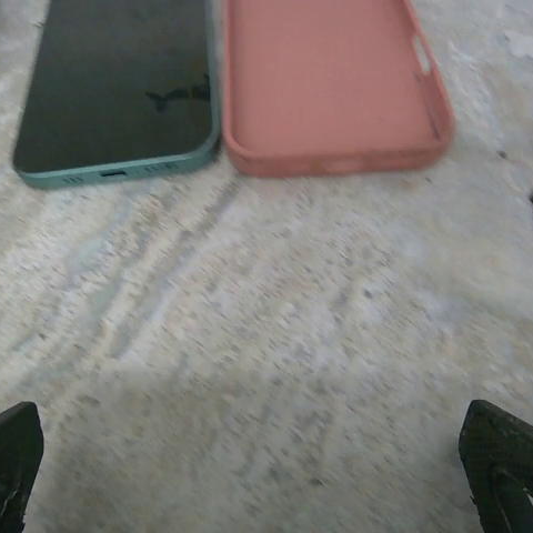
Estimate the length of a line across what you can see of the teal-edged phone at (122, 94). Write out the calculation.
True size ≈ 7.2 cm
Opposite edges: (28, 94), (218, 94)
Size in the image = 218 - 28 = 190 px
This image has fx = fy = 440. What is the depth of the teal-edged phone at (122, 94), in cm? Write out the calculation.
Distance from the camera = focal length · true size / size in the image = 440 · 7.2 / 190 = 16.7 cm
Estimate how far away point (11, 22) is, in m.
0.201
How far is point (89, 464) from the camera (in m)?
0.102
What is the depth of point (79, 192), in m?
0.145
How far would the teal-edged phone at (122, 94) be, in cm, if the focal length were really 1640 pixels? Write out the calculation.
Distance from the camera = focal length · true size / size in the image = 1640 · 7.2 / 190 = 62.1 cm
